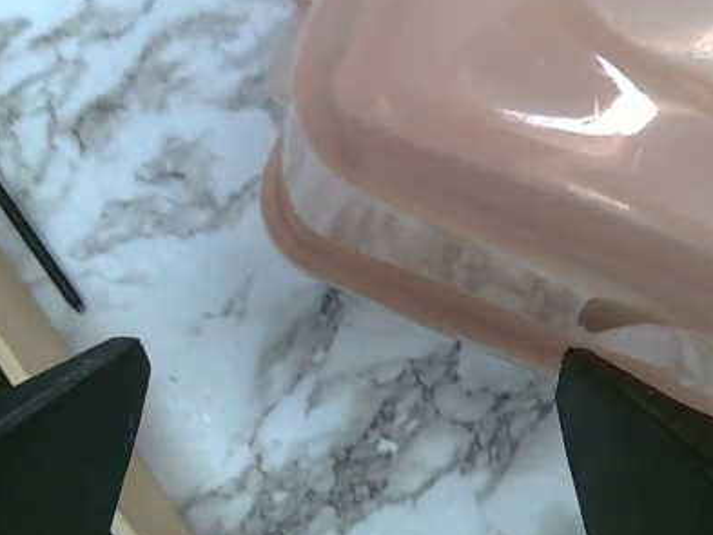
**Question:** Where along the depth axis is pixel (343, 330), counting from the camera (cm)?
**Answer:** 29.7cm.

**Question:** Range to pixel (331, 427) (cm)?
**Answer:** 29.6cm.

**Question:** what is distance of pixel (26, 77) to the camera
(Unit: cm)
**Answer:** 29.7cm.

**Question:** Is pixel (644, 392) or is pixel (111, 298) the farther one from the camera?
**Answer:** Pixel (111, 298).

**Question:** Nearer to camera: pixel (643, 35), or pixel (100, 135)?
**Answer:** Pixel (643, 35).

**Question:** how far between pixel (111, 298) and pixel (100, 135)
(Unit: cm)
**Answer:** 6.8cm.

